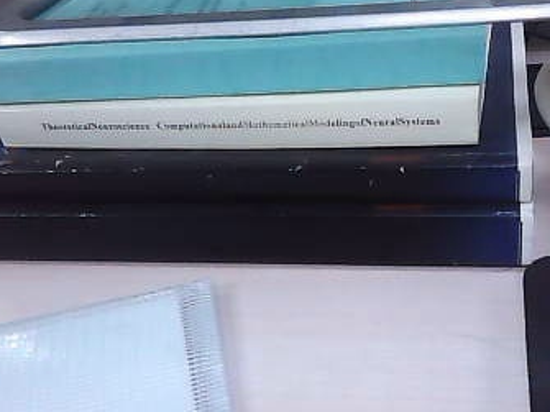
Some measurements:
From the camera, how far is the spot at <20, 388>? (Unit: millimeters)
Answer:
323 millimeters from the camera.
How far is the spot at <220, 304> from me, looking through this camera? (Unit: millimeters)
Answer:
Close to 354 millimeters.
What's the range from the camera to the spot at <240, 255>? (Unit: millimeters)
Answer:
It's roughly 378 millimeters from the lens.
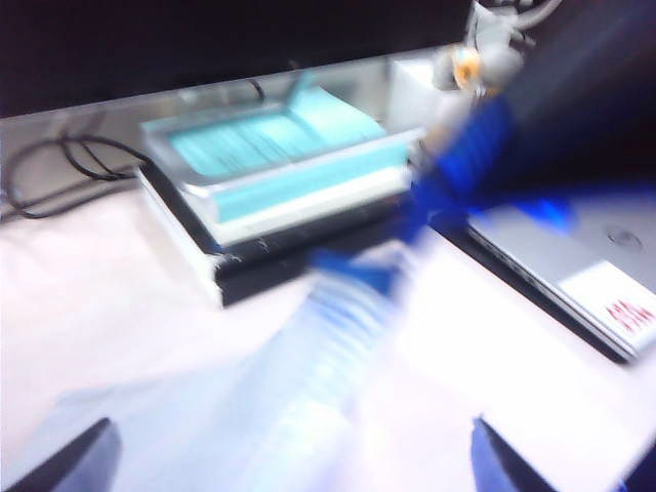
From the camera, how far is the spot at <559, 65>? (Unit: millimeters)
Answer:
84 millimeters from the camera.
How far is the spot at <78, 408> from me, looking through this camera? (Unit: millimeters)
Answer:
Close to 365 millimeters.
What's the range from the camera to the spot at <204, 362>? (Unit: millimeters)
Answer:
It's roughly 409 millimeters from the lens.
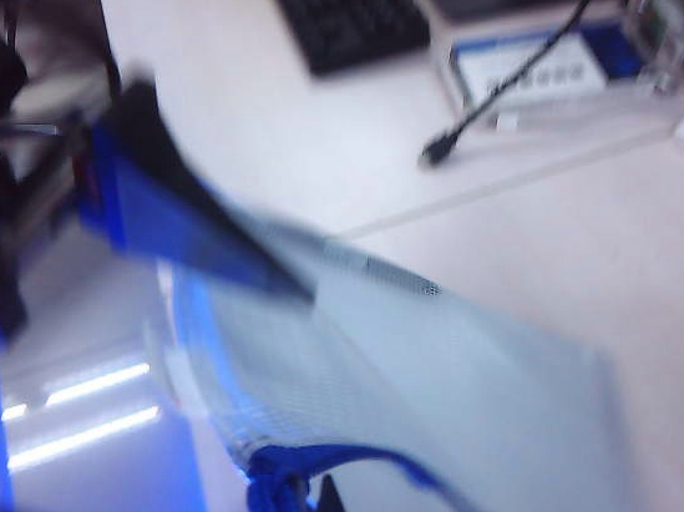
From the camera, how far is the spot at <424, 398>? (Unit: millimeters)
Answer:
413 millimeters from the camera.
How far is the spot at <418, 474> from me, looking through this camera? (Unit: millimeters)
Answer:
Close to 384 millimeters.
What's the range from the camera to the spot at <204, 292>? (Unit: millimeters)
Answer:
It's roughly 472 millimeters from the lens.
